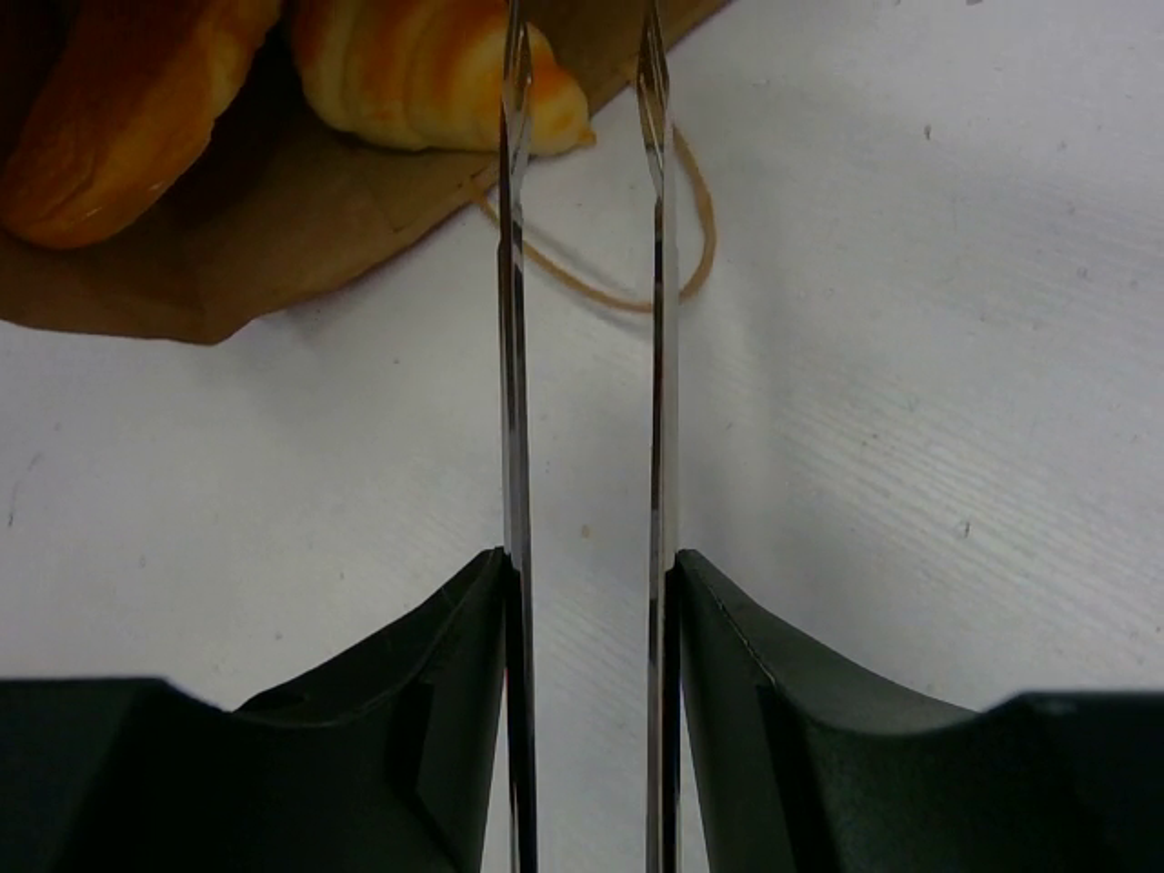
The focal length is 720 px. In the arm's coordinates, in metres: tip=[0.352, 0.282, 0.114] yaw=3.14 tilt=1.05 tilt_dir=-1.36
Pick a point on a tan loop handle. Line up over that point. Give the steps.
Tan loop handle: pixel (704, 210)
Where the gripper would land: (695, 538)
Error right in the image ≈ 0.006 m
Error up in the image ≈ 0.118 m
Image right, in the arm's axes = (cos(yaw), sin(yaw)) = (cos(3.14), sin(3.14)) = (-1.000, 0.002)
Image up, in the arm's axes = (-sin(yaw), cos(yaw)) = (-0.002, -1.000)
Move = error right × image right + error up × image up = 0.006 × (-1.000, 0.002) + 0.118 × (-0.002, -1.000) = (-0.006, -0.118) m
Target = tip + move = (0.352, 0.282) + (-0.006, -0.118) = (0.346, 0.164) m
Length of the move = √((-0.006)² + (-0.118)²) = 0.118 m
Lined up before the move (within 0.02 m)? 0.118 ≥ 0.02, so no
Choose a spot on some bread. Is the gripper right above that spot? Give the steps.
Bread: pixel (139, 86)
Where the gripper would land: (695, 538)
Error right in the image ≈ -0.160 m
Error up in the image ≈ 0.147 m
Image right, in the arm's axes = (cos(yaw), sin(yaw)) = (cos(3.14), sin(3.14)) = (-1.000, 0.002)
Image up, in the arm's axes = (-sin(yaw), cos(yaw)) = (-0.002, -1.000)
Move = error right × image right + error up × image up = -0.160 × (-1.000, 0.002) + 0.147 × (-0.002, -1.000) = (0.160, -0.147) m
Target = tip + move = (0.352, 0.282) + (0.160, -0.147) = (0.512, 0.135) m
Length of the move = √(0.160² + (-0.147)²) = 0.217 m
Lined up (within 0.02 m)? 0.217 ≥ 0.02, so no
